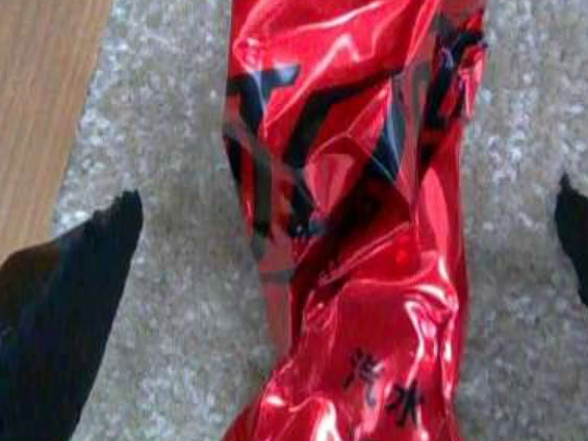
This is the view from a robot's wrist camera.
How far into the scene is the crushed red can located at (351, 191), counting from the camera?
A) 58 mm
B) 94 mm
B
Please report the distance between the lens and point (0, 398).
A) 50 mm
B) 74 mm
B
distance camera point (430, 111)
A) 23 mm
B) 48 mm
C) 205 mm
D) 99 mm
D
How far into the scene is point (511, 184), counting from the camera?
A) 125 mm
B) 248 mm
A
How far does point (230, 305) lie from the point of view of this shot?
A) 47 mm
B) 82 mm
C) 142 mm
C
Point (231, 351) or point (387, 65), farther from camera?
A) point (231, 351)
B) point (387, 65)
A
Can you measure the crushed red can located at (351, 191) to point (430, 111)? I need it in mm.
21 mm
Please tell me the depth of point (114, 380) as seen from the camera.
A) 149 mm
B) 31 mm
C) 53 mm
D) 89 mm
A
